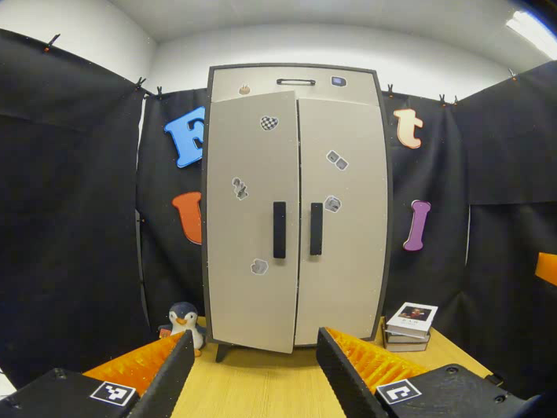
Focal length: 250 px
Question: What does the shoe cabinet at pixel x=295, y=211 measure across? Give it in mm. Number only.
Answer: 374

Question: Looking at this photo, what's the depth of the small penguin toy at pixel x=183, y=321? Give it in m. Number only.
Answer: 0.616

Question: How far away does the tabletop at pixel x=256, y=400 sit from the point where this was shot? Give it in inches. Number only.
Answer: 17.8

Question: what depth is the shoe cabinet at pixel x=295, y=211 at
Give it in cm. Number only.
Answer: 43.8

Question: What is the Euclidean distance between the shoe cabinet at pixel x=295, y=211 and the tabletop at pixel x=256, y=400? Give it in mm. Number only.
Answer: 500

